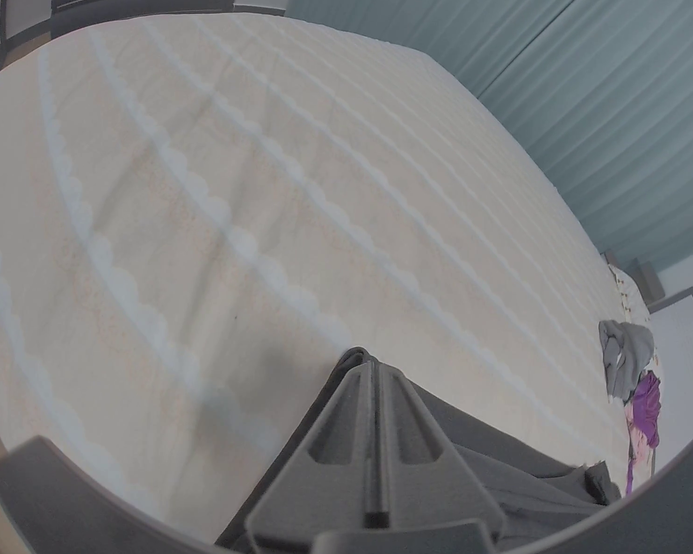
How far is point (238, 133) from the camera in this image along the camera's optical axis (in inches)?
7.35

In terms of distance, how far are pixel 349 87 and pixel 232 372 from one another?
39.5 cm

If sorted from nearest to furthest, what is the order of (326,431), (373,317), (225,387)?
(326,431) < (225,387) < (373,317)

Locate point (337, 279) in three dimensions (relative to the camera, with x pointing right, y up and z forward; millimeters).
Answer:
(-7, -2, 181)

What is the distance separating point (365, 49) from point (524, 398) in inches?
29.84

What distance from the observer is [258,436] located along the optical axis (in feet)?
0.399

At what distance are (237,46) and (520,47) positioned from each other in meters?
1.407

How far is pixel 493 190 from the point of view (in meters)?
0.383

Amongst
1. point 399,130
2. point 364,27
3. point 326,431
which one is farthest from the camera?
point 364,27

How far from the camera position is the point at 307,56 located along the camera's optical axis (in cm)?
29.9

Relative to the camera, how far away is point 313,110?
246 mm

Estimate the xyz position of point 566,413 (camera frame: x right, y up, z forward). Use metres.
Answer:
(0.300, -0.208, 0.238)

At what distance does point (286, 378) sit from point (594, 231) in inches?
73.01

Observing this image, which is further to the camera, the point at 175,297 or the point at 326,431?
the point at 175,297

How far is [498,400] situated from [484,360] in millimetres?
44

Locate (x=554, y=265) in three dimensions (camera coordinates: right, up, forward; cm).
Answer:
(43.6, 1.3, 40.1)

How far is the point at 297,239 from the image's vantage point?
0.178 meters

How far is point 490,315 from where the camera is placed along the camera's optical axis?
0.241 m

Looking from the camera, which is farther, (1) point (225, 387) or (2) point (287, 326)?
(2) point (287, 326)

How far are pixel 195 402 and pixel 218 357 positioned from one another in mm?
28

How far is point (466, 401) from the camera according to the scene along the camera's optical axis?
7.28 inches

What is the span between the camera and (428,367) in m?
0.183
